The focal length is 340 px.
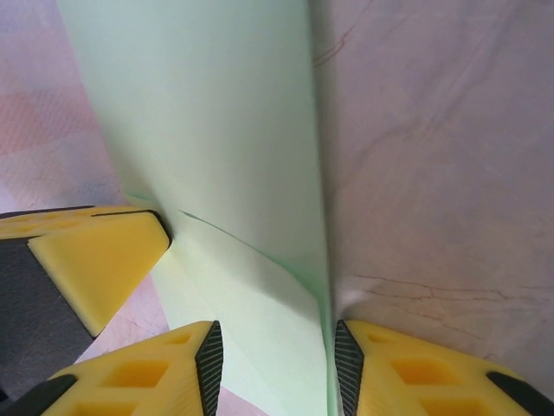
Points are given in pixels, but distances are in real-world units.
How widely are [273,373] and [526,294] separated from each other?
3.67 inches

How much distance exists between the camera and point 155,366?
69 millimetres

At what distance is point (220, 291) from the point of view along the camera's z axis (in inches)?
4.96

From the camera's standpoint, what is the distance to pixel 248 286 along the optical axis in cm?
11.3

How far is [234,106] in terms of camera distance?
83 mm

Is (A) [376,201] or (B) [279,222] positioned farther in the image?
(B) [279,222]

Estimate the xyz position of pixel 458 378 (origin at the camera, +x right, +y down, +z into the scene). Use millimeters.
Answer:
(33, 30, 60)

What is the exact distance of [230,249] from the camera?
4.33 inches

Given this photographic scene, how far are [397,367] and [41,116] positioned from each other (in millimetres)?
176

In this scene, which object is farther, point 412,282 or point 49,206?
point 49,206

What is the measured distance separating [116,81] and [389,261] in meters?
0.098

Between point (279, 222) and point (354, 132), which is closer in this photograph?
point (354, 132)

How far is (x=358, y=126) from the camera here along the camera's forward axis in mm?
66

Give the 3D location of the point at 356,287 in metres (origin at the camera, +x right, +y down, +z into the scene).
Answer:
(0.021, 0.019, 0.084)

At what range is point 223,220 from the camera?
0.106 meters

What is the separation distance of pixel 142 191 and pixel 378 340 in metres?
0.098

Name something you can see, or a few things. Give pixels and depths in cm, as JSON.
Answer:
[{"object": "paper", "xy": [260, 286], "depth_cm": 10.9}]

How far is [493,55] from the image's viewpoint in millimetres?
48
